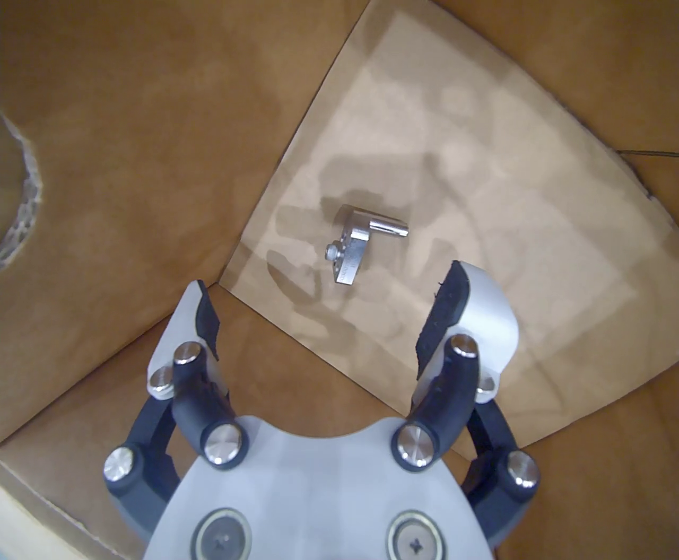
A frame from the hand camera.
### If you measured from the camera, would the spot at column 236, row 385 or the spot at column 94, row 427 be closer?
spot at column 94, row 427

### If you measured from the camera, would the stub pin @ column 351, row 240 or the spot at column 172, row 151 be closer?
spot at column 172, row 151

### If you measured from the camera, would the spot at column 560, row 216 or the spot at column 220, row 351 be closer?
spot at column 560, row 216

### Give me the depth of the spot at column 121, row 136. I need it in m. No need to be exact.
0.06

